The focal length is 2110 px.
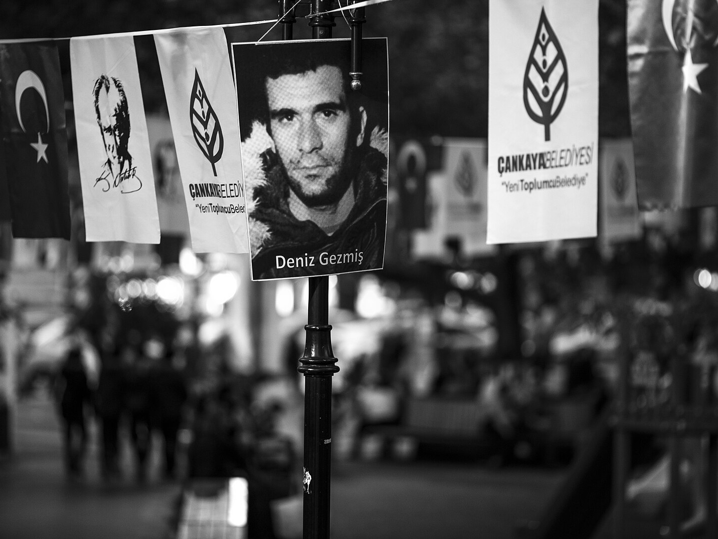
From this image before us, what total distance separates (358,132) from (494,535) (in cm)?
1480

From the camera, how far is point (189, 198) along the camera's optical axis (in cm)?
1164

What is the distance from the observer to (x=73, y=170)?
2533 centimetres

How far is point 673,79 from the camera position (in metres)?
10.7

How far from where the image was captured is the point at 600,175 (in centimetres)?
2459

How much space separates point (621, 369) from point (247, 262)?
20.7m

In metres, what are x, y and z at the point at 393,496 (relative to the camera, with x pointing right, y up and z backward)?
(0.49, -3.23, -30.10)

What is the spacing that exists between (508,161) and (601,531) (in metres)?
16.1

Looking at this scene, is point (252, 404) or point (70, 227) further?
point (252, 404)

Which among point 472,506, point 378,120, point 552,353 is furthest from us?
point 552,353

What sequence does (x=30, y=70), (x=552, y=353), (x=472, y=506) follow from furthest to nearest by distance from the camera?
(x=552, y=353), (x=472, y=506), (x=30, y=70)

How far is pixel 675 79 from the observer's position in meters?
10.7

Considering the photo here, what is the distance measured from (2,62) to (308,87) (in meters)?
3.52

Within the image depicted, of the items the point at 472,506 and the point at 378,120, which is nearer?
the point at 378,120

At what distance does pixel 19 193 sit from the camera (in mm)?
13584

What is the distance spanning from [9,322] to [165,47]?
739 inches

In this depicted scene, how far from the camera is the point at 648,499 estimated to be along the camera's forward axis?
79.1 ft

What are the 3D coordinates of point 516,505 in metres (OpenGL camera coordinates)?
(2.16, -3.24, -28.99)

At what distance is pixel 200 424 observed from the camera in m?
23.1

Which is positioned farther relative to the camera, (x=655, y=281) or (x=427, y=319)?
(x=427, y=319)

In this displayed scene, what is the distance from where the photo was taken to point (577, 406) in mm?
38238

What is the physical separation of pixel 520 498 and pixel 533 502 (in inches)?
22.7

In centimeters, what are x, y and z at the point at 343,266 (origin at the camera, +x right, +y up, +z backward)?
(-7, 2, -1041)
